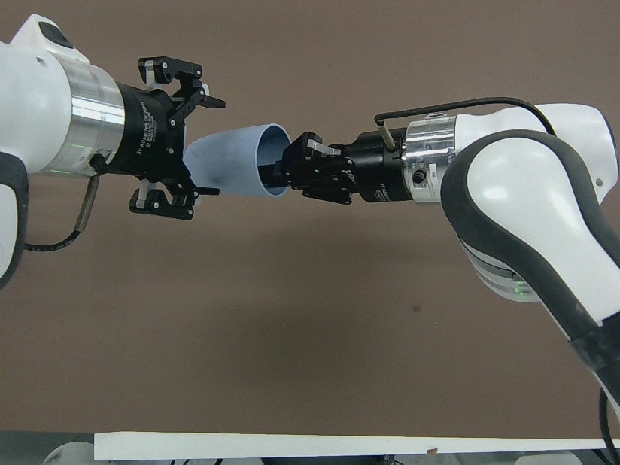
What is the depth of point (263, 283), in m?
0.84
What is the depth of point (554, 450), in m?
0.90
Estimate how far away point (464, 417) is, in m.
0.82
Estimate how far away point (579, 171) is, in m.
0.34
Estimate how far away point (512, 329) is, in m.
0.84
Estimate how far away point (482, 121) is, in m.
0.48
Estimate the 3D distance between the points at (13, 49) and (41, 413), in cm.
70.6
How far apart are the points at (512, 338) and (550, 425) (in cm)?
14.6
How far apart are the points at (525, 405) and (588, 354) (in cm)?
58.9
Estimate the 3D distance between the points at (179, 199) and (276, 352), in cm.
42.2
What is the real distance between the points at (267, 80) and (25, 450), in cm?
145.0
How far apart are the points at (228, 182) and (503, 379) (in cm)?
57.6
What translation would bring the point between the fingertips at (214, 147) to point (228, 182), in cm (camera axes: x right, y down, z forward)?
1.6, 3.8, -0.2
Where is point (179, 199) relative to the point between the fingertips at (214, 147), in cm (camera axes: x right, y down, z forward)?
-2.3, 5.5, -4.8
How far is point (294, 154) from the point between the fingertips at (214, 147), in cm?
8.9
